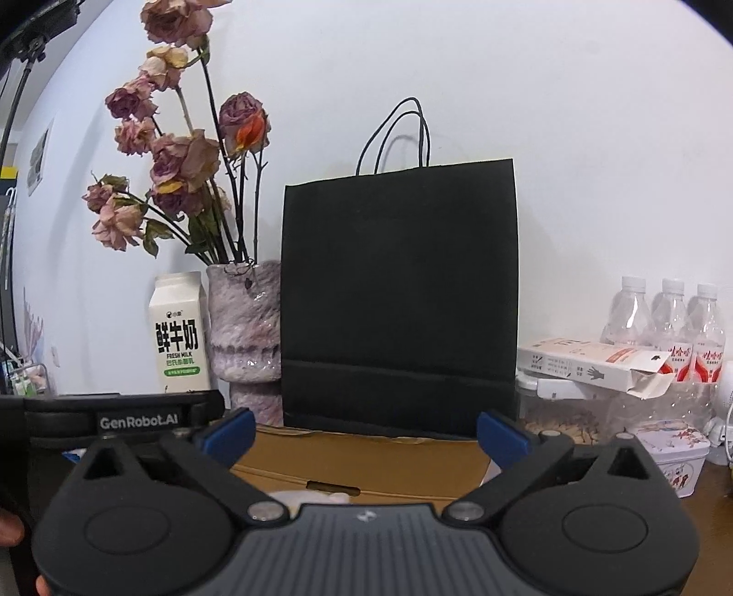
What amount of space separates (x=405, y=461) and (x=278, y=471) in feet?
0.47

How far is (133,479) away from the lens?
0.186 ft

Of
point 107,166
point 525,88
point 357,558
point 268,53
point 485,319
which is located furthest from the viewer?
point 107,166

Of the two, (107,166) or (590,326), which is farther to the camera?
(107,166)

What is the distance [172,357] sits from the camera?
38.9cm

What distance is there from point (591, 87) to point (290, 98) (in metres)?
0.45

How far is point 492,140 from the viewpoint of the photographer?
357 millimetres

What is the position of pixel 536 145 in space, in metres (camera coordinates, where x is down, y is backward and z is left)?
(-0.229, -0.337, -0.207)

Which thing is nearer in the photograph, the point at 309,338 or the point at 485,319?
the point at 485,319

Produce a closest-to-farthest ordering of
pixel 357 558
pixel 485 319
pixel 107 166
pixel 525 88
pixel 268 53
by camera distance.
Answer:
pixel 357 558, pixel 485 319, pixel 525 88, pixel 268 53, pixel 107 166

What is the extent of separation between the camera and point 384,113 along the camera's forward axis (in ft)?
1.30

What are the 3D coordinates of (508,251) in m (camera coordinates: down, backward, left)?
(-0.067, -0.267, -0.119)

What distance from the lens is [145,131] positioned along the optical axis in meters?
0.34

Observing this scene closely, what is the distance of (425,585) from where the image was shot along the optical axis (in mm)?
38

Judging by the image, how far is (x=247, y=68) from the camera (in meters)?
0.46

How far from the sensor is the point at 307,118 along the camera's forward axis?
1.434ft

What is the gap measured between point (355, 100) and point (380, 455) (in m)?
0.46

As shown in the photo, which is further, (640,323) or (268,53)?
(268,53)

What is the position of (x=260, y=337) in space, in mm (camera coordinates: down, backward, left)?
(8, -388, 127)

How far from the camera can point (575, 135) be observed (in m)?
0.31

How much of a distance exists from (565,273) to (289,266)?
324 mm

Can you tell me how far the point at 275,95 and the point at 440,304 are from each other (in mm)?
449

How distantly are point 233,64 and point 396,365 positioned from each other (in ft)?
2.07
